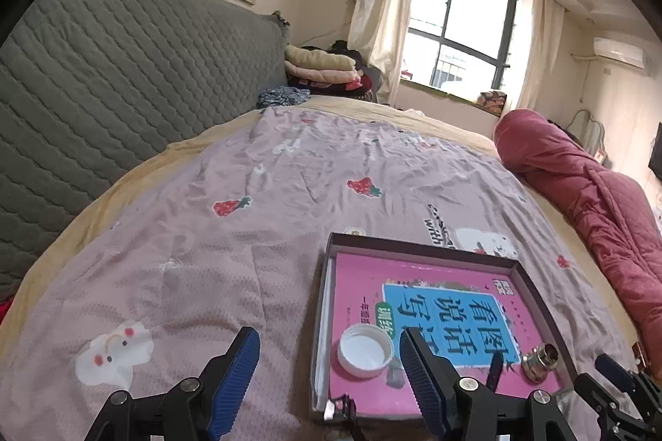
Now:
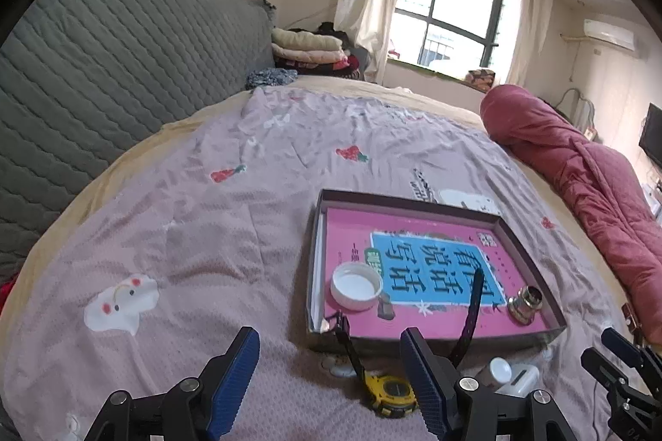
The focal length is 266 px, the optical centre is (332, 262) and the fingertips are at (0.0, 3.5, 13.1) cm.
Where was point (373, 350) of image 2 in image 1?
[379, 424]
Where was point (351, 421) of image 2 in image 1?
out of view
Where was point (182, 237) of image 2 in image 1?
[179, 283]
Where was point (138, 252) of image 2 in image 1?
[132, 295]
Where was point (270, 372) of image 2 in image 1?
out of view
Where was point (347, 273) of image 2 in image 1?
[356, 334]
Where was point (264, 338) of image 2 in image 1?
[265, 411]
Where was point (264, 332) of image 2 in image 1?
[264, 402]
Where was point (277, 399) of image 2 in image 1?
out of view
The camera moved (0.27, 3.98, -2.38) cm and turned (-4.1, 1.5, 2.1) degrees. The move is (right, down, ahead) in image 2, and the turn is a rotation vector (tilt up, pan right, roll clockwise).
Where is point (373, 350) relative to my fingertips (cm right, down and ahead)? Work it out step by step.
Same point in image 1: (379, 424)
Lens distortion: too large to triangulate
Depth by eye ≈ 21.1 cm
Right of the camera ≈ 3.4 cm
Down from the camera ≈ 7.3 cm
From the fingertips = (right, down, depth) − fingertips = (3.4, 7.3, 21.1) − (0.0, 3.5, 13.1) = (3.4, 3.8, 8.0) cm
If I closed now, would that point be between the fingertips? no
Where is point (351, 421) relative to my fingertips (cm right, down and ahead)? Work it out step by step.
Same point in image 1: out of view, so can't triangulate
Depth by eye ≈ 17.9 cm
Right of the camera ≈ 1.5 cm
Down from the camera ≈ 12.3 cm
From the fingertips = (right, down, depth) − fingertips = (1.5, 12.3, 17.9) − (0.0, 3.5, 13.1) = (1.5, 8.8, 4.8) cm
If I closed now, would that point be between the fingertips? no
